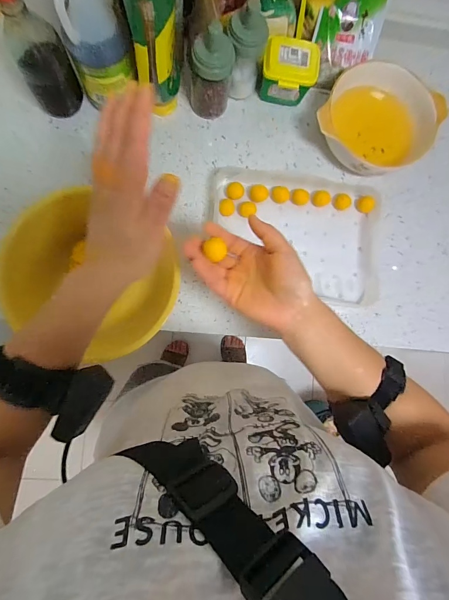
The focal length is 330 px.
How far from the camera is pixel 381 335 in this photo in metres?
0.579

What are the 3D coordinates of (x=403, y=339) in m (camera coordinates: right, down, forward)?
(0.316, 0.069, 0.579)

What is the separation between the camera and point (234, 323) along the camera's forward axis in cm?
53.7

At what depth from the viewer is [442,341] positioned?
586 mm

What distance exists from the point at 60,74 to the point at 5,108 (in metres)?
0.155

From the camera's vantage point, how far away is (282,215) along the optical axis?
1.869ft

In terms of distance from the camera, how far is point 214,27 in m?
0.448

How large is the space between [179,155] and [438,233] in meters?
0.494

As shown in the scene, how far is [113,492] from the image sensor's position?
0.197 m

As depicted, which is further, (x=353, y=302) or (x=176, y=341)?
(x=176, y=341)

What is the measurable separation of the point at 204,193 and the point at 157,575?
516mm

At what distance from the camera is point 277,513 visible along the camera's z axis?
0.636 ft

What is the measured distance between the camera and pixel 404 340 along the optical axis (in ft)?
1.899

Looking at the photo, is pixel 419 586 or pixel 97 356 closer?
pixel 419 586

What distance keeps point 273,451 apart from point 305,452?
22 mm

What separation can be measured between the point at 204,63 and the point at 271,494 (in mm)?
542

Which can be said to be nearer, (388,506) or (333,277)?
(388,506)

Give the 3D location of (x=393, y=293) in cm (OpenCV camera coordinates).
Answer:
(30.1, -1.1, 58.2)

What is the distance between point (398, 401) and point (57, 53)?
0.619m

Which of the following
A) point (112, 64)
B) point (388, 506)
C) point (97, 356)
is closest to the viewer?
point (388, 506)

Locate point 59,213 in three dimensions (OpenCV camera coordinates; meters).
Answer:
(-0.218, -0.113, 0.432)

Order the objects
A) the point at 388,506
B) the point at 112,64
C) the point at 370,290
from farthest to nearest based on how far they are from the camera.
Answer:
the point at 370,290 → the point at 112,64 → the point at 388,506

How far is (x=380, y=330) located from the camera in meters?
0.578
